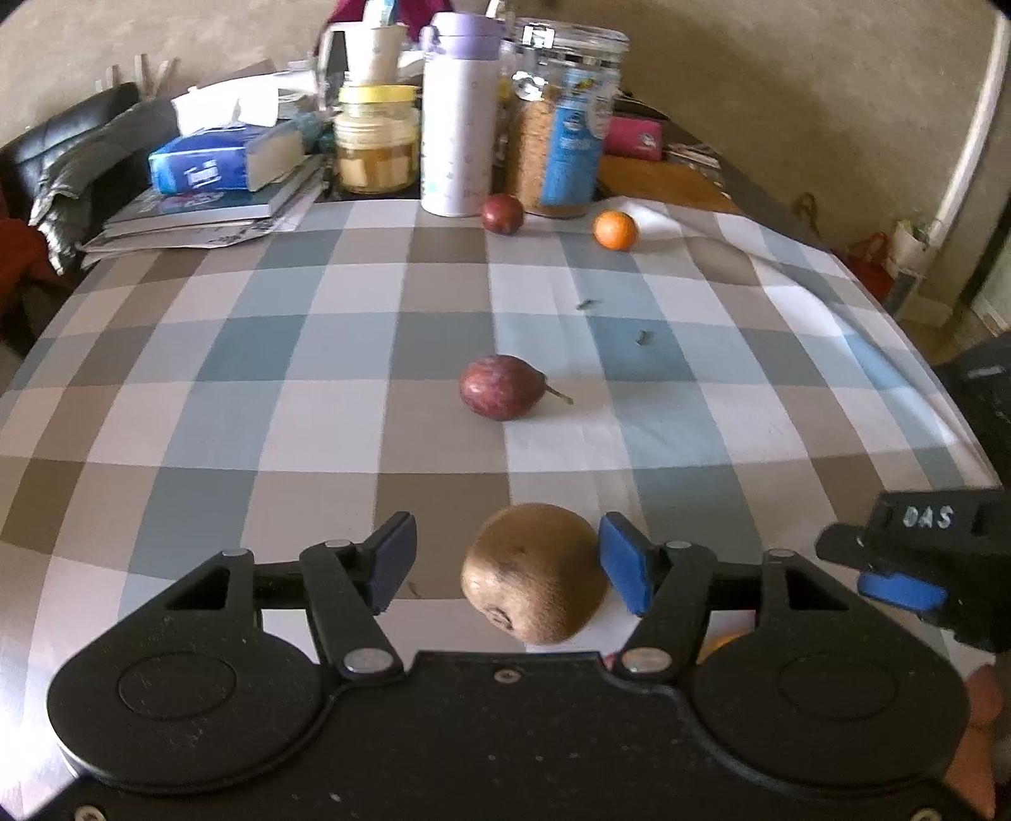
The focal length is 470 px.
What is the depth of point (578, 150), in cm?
36.1
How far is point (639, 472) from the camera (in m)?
0.232
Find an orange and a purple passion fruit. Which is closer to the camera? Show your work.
Orange: pixel (615, 229), depth ≈ 37.0 cm
Purple passion fruit: pixel (501, 395), depth ≈ 22.6 cm
Compare the depths: 22.6 < 37.0
Closer: purple passion fruit
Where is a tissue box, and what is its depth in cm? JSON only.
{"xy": [222, 161], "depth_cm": 35.7}
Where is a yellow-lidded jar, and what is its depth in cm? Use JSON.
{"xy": [376, 139], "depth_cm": 38.0}
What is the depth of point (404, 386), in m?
0.256
